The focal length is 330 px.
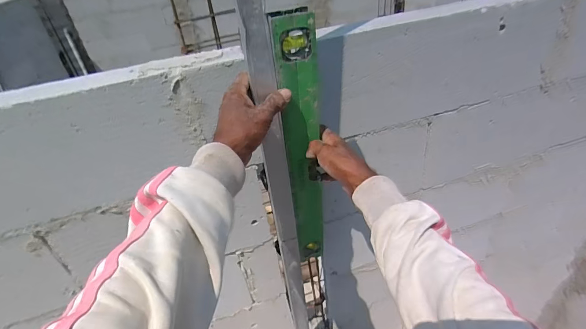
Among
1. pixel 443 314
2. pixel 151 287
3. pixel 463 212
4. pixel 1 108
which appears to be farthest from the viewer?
pixel 463 212

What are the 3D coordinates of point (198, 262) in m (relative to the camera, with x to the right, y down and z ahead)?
(-0.085, 0.088, 0.297)

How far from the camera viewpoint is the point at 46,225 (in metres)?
0.559

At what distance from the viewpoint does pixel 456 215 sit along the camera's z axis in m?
0.899

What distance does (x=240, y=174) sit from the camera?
373 mm

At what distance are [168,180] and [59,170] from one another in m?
0.346

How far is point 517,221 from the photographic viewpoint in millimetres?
994

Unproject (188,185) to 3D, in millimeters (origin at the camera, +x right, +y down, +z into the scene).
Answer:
(-98, 20, 312)

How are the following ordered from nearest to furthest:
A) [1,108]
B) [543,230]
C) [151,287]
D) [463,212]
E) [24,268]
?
1. [151,287]
2. [1,108]
3. [24,268]
4. [463,212]
5. [543,230]

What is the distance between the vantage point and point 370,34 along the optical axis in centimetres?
56.2

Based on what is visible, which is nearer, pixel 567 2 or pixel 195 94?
pixel 195 94

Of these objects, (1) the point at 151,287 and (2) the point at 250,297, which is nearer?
(1) the point at 151,287

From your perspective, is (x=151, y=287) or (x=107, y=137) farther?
(x=107, y=137)

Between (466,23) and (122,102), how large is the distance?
597mm

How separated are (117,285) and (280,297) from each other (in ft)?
2.279

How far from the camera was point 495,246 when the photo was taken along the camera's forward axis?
1.043 meters

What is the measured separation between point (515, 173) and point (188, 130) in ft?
2.783

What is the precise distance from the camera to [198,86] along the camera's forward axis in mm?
509

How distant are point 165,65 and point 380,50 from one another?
362 millimetres

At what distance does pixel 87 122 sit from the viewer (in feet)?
1.639

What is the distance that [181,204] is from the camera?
0.299m

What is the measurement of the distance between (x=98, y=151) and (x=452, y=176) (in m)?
0.759

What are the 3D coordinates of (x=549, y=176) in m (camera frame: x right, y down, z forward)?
(0.728, 0.034, 0.929)
